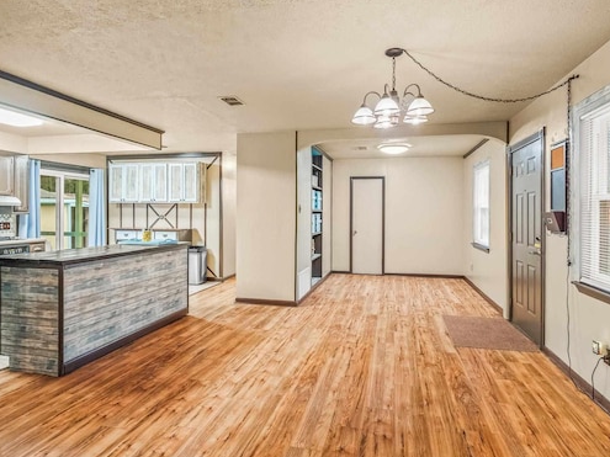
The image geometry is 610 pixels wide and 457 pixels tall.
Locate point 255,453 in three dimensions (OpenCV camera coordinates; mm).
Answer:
(-271, 1236, 2119)

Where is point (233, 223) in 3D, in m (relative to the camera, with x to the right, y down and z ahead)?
(-1.48, -0.11, 7.80)

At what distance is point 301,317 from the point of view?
492cm

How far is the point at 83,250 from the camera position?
3.78m

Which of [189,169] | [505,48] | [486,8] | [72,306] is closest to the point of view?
[486,8]

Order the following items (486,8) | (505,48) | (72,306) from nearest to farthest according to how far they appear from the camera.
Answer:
1. (486,8)
2. (505,48)
3. (72,306)

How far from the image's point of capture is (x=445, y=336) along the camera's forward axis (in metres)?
4.13

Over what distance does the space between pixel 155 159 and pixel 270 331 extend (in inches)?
190

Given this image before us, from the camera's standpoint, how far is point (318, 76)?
3.21 metres

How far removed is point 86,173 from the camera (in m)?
7.27

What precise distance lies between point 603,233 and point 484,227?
365 cm

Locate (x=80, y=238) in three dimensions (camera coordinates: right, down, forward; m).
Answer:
(-4.32, 0.18, 7.30)

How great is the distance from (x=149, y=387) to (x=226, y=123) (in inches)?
130

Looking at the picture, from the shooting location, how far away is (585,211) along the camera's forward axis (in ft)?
9.32

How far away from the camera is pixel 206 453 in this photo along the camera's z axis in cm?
212

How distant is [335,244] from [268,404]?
226 inches

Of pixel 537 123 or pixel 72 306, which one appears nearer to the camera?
pixel 72 306

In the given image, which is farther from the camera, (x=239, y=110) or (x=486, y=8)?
(x=239, y=110)

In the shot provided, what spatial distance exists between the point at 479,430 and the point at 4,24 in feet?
12.7

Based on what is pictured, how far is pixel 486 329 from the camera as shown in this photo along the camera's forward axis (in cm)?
439

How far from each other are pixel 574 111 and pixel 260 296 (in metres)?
4.28

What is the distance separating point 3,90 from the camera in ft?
10.4

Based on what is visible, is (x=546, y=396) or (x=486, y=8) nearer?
(x=486, y=8)
